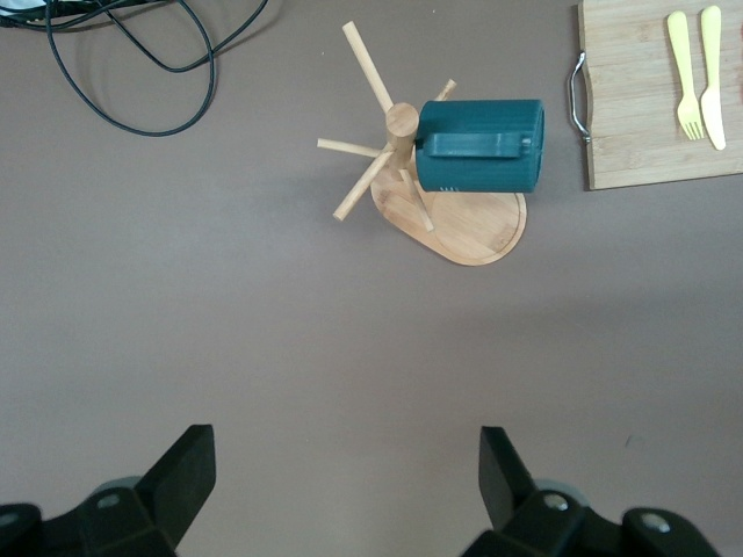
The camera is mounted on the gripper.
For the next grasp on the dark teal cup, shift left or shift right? right
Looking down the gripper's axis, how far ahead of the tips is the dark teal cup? 0.193 m
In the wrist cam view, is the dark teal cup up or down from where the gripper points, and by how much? up: 0.151 m
